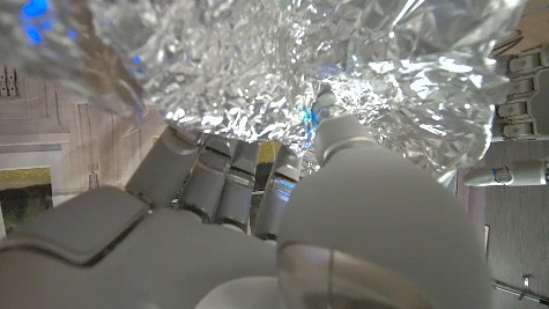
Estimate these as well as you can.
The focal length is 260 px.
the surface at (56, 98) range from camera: 17.4 inches
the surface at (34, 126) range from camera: 16.9 inches
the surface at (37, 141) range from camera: 17.0 inches
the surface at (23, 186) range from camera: 16.7 inches
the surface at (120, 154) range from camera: 19.0 inches
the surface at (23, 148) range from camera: 16.6 inches
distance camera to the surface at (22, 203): 16.6 inches
